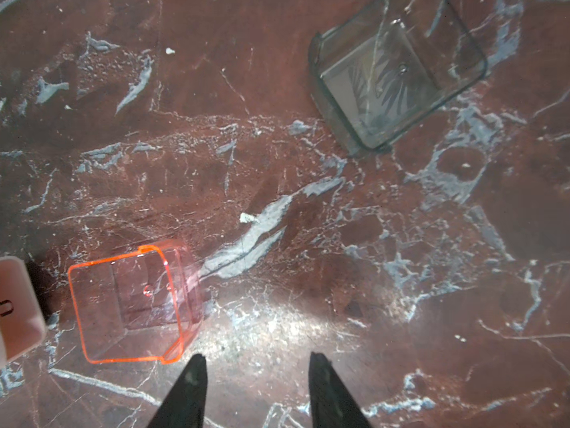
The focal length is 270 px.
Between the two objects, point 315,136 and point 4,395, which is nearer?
point 315,136

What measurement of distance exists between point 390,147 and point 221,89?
0.10 metres

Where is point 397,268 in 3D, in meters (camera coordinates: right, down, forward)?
(0.058, 0.027, 0.150)

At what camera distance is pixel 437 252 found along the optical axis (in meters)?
0.15

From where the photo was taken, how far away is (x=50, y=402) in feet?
0.56

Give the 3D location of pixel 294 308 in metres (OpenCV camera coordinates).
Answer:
(0.005, 0.050, 0.155)

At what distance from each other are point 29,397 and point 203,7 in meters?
0.27

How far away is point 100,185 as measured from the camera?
158mm

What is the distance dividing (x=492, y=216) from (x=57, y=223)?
25.2 centimetres

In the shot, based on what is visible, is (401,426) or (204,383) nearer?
(204,383)

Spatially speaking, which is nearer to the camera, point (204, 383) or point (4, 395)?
point (204, 383)

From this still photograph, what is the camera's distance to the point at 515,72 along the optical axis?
0.14m

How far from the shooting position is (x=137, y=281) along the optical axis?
6.31 inches

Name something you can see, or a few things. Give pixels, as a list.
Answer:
- clear grey plastic tray (398,69)

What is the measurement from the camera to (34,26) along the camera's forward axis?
15.5 cm

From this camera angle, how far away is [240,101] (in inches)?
5.89

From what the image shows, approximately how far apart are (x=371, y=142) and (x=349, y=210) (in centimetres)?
3.5

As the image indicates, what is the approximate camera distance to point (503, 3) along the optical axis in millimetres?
139
